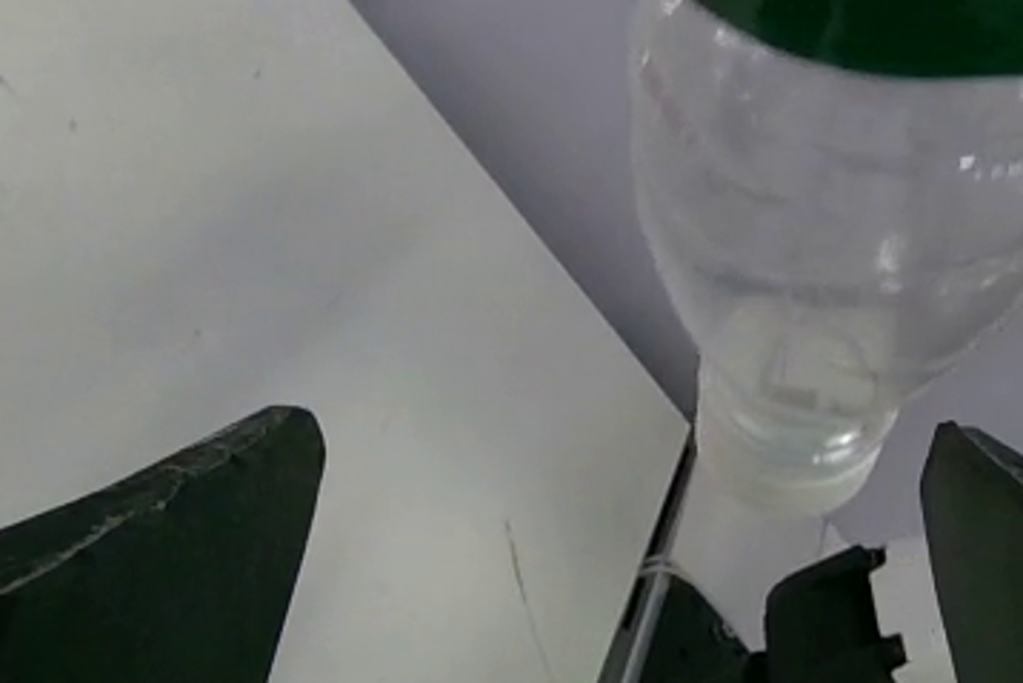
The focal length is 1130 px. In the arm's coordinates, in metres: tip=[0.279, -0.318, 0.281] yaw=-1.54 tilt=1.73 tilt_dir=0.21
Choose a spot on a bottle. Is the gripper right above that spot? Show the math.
Bottle: pixel (847, 224)
Going straight down, the gripper lands at: (614, 444)
Error right in the picture ≈ -0.010 m, after correcting for the viewing angle (in raw pixels, the point is right of the landing spot)
Error up in the picture ≈ -0.005 m, after correcting for the viewing angle (in raw pixels, the point is above the landing spot)
Picture right, in the arm's axes = (cos(yaw), sin(yaw)) = (cos(-1.54), sin(-1.54)) = (0.031, -1.000)
Picture up, in the arm's axes = (-sin(yaw), cos(yaw)) = (1.000, 0.031)
Move = error right · picture right + error up · picture up = -0.010 · (0.031, -1.000) + (-0.005) · (1.000, 0.031) = (-0.005, 0.010) m
New position = tip + move = (0.279, -0.318) + (-0.005, 0.010) = (0.274, -0.308) m
Distance to move = √((-0.005)² + 0.010²) = 0.011 m
Lined up (within 0.02 m)? 0.011 < 0.02, so yes
